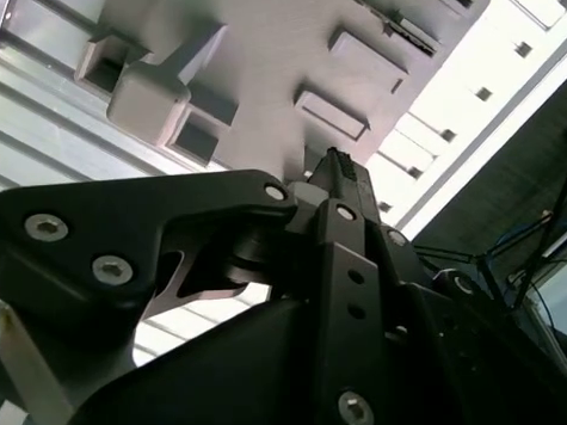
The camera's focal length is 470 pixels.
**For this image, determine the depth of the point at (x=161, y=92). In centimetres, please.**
20.7 centimeters

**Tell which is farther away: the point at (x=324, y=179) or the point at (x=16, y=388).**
The point at (x=324, y=179)

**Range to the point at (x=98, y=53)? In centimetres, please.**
31.1 centimeters

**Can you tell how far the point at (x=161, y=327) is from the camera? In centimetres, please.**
48.9 centimeters

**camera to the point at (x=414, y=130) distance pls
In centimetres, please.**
36.1 centimeters

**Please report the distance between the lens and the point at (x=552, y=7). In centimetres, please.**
30.9 centimeters

